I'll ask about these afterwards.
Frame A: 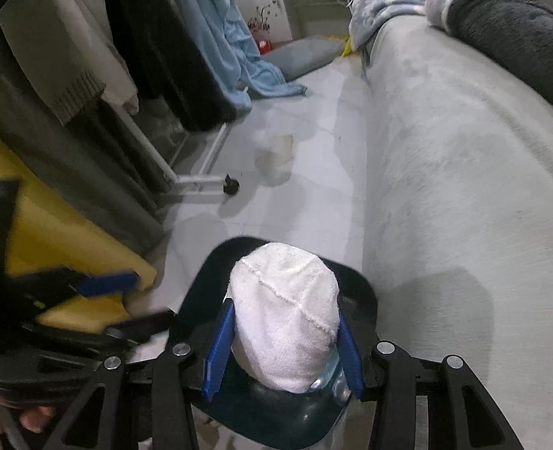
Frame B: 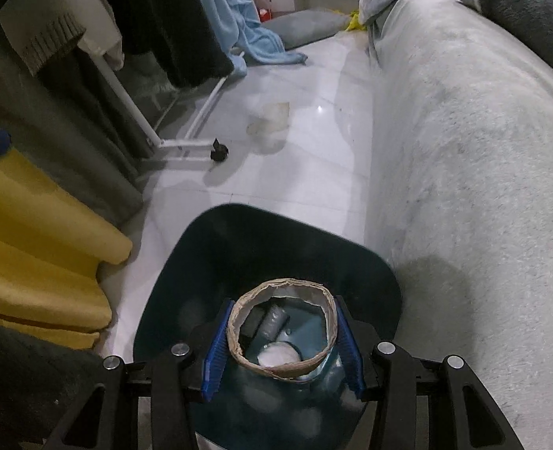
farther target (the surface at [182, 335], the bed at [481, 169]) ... The surface at [182, 335]
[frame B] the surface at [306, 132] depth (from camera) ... 63.8 cm
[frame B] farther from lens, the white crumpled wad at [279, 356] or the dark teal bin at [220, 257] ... The white crumpled wad
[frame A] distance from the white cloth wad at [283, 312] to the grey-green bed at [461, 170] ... 14.7 cm
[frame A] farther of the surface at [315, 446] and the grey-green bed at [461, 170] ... The surface at [315, 446]
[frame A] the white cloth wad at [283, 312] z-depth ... 9.7 cm
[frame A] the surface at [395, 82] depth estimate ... 25.6 cm
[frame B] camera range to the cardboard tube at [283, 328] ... 43.1 cm
